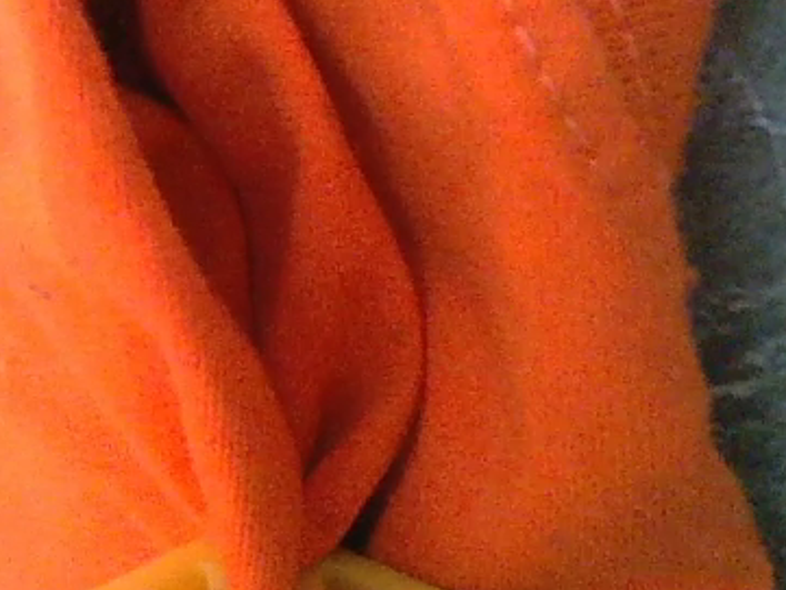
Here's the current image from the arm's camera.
> The cloth at 238,216 is how far from the camera?
A) 0.17 meters B) 0.08 meters
B) 0.08 meters
> Lining up with the cloth at 238,216 — what's the left/right and up/down move for the gripper?
A) left 0.00 meters, up 0.04 meters B) left 0.00 meters, down 0.04 meters
A) left 0.00 meters, up 0.04 meters
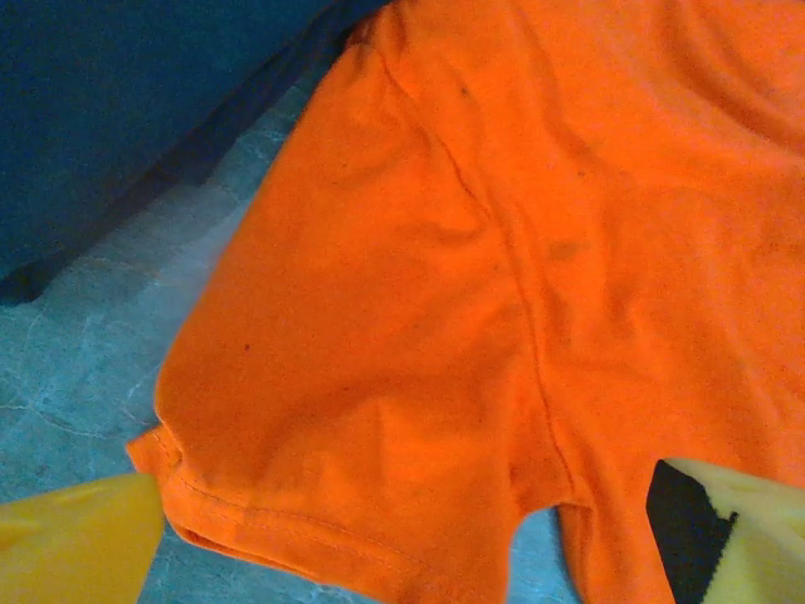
> The orange cloth at 507,283 is how far from the camera?
A) 0.11 meters B) 0.06 meters C) 0.22 meters
C) 0.22 meters
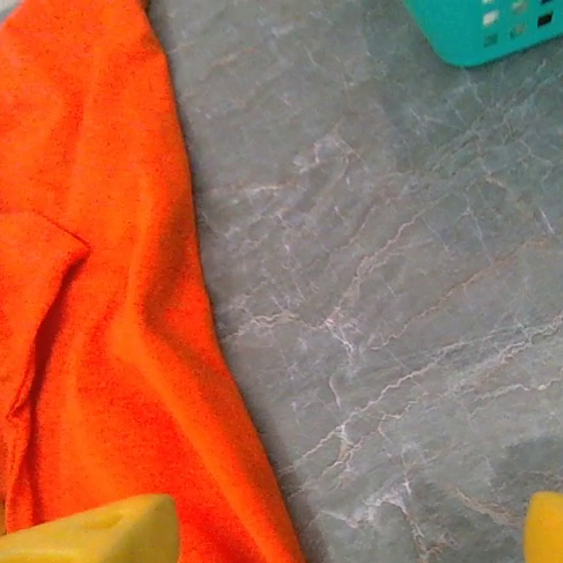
> The cloth at 92,392 is how far from the camera?
A) 0.23 meters B) 0.12 meters
A) 0.23 meters
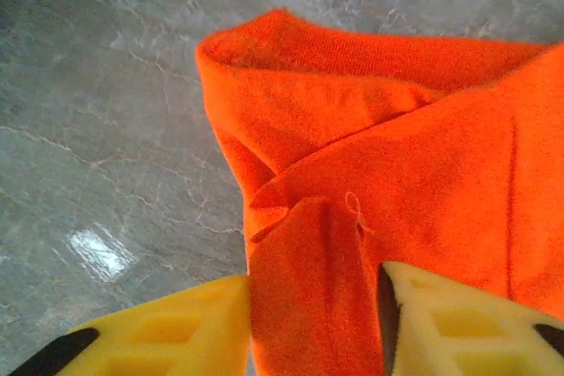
> The orange cloth at 467,160 is how far from the camera?
A) 0.24 meters B) 0.12 meters
B) 0.12 meters
